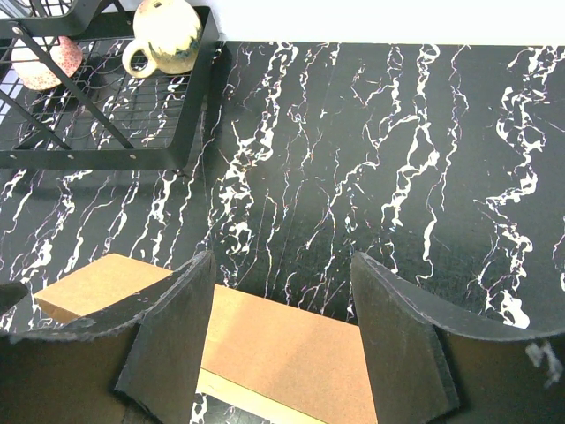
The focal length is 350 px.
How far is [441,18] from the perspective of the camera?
47.3 centimetres

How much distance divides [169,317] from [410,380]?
0.062 m

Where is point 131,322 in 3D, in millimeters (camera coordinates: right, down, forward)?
(-33, 23, 74)

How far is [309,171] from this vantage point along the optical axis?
45.4 cm

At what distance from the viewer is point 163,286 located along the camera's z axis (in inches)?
4.06

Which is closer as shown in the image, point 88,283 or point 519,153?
point 88,283

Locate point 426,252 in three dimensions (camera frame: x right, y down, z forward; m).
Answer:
(0.157, 0.041, 0.385)

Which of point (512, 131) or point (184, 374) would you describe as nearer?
point (184, 374)

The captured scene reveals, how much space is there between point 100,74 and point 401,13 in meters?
0.516

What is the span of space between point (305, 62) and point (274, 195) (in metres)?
0.223

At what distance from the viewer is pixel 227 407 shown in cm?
37.2

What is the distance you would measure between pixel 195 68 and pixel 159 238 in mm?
248

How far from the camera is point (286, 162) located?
467 mm

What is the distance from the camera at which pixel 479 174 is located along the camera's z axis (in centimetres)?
40.4

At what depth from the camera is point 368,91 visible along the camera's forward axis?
47.9cm

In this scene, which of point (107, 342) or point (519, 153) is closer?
point (107, 342)

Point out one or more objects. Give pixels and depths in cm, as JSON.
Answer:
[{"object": "cream mug", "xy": [168, 34], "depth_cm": 49.4}]

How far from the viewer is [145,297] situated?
9.4 centimetres
